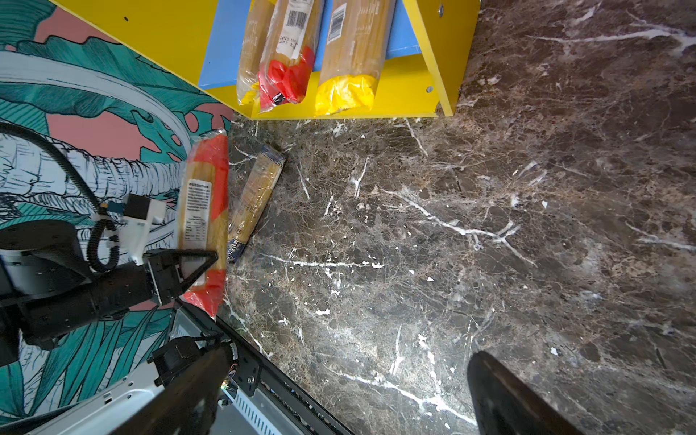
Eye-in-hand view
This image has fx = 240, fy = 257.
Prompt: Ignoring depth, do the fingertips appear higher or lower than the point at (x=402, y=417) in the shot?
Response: Higher.

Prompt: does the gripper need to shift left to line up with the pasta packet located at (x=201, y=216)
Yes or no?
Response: Yes.

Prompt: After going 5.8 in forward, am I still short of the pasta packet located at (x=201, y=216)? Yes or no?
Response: Yes.

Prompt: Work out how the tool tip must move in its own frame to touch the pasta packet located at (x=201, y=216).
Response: Left: 9.4 in; down: 3.2 in; forward: 11.8 in.

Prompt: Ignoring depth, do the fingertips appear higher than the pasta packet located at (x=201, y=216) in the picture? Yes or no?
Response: No.

